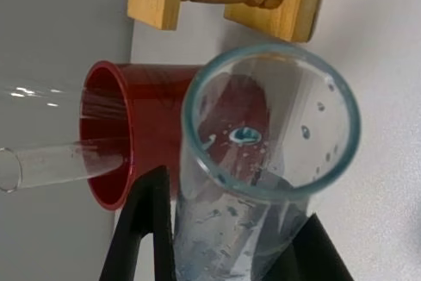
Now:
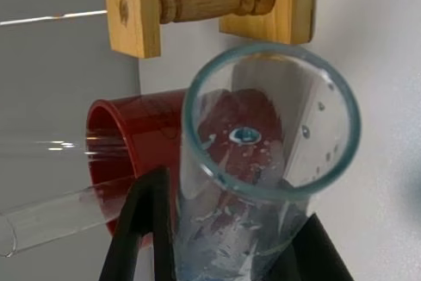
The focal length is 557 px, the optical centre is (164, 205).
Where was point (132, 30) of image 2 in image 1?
[153, 1]
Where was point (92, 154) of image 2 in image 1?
[86, 113]
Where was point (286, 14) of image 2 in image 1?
[291, 12]
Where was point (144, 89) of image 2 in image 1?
[134, 58]
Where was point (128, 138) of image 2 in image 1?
[129, 102]
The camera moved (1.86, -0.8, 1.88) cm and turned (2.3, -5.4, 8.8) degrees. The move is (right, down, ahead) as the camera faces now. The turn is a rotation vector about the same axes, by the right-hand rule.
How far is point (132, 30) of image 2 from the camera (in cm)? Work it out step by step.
Match in image 1: (153, 1)
Lens distortion: small
Corrected for the turn = (153, 1) rotated by (-2.3, 5.4, -8.8) degrees = (176, 26)
Disparity in x = 176 - 132 = 44 px
Pixels from centre = 176 - 164 = 12 px
Depth = (focal length * move right - pixels from centre * move ahead) / disparity = (557 * 1.86 - 12 * 1.88) / 44 = (1036.02 - 22.56) / 44 = 1013.46 / 44 = 23.0 cm
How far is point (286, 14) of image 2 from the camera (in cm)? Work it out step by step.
Match in image 1: (291, 12)
Lens distortion: small
Corrected for the turn = (291, 12) rotated by (-2.3, 5.4, -8.8) degrees = (315, 11)
Disparity in x = 315 - 286 = 29 px
Pixels from centre = 315 - 164 = 151 px
Depth = (focal length * move right - pixels from centre * move ahead) / disparity = (557 * 1.86 - 151 * 1.88) / 29 = (1036.02 - 283.88) / 29 = 752.14 / 29 = 25.9 cm
